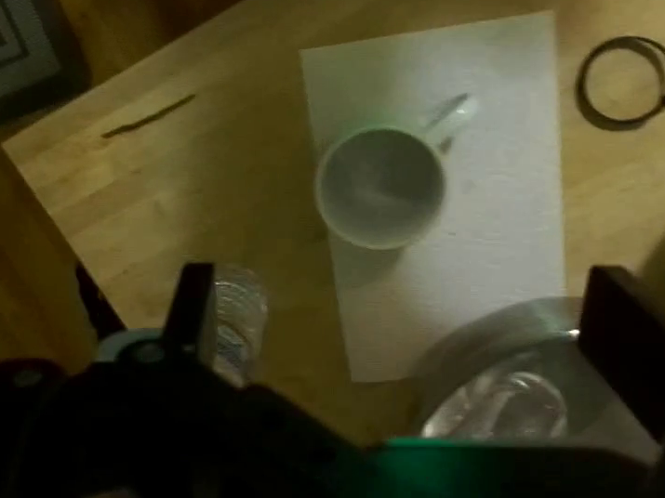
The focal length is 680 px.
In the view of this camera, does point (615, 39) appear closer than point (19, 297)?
Yes

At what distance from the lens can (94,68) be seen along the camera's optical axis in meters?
1.378

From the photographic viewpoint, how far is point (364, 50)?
1.580ft

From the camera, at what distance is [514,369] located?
538 millimetres

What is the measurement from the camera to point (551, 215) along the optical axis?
1.733ft

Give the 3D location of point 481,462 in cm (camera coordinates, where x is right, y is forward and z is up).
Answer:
(2.0, 9.6, -2.9)

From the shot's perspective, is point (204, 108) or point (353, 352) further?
point (353, 352)

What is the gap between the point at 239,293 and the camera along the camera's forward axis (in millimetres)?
522

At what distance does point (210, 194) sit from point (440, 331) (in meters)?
0.216

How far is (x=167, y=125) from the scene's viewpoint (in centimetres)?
50.7

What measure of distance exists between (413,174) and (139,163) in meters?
0.212

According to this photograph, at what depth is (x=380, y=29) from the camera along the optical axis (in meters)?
0.477

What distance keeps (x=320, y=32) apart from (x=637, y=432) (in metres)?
0.388

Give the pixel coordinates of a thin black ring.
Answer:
[622, 125]

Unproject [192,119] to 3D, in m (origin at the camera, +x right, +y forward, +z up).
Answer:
(-0.106, 0.505, 0.098)

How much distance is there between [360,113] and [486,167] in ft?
0.334

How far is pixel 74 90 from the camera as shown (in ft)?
4.524

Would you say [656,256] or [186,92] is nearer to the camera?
[186,92]
